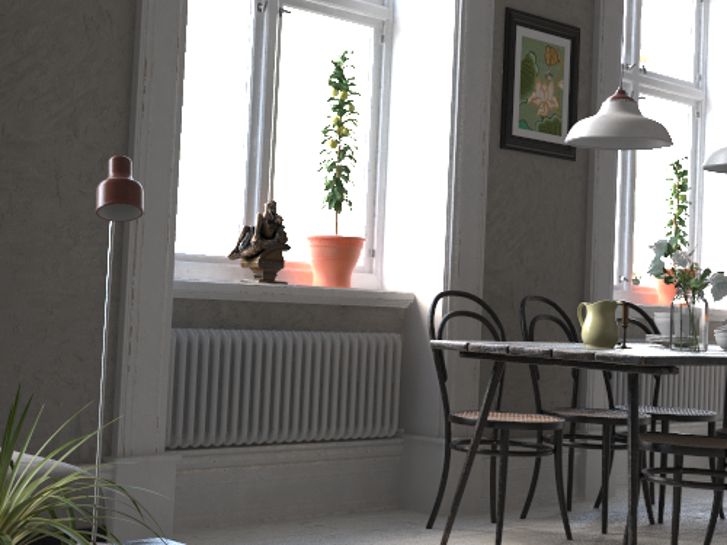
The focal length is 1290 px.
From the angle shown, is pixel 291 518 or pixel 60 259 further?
pixel 291 518

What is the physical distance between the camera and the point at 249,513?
16.0ft

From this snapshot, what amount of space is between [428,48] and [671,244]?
1.41 metres

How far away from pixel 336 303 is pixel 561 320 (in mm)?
1226

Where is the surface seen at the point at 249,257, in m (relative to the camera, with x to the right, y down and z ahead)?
(-0.44, -0.06, 4.95)

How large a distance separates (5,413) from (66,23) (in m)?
1.24

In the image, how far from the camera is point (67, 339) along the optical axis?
411 cm

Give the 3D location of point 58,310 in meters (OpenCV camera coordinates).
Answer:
(-0.97, 0.12, 4.09)

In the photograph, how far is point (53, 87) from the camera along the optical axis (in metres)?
4.06

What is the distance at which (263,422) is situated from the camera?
4821 millimetres

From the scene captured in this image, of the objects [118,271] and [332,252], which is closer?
[118,271]

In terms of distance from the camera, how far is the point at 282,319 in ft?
16.4

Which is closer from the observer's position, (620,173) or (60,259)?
(60,259)

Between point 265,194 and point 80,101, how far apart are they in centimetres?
116

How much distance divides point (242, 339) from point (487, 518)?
130cm

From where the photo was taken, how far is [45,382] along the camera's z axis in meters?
4.06

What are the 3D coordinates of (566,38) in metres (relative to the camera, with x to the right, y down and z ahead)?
(0.92, -1.07, 5.84)

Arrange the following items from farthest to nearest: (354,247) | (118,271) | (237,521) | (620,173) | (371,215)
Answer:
(620,173), (371,215), (354,247), (237,521), (118,271)

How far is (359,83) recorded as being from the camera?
10403 millimetres

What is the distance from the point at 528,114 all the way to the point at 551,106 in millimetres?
171

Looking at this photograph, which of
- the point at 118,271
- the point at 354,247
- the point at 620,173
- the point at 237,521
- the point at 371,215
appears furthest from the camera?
the point at 620,173

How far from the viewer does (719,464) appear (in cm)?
467

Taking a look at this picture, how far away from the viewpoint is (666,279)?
4640 millimetres
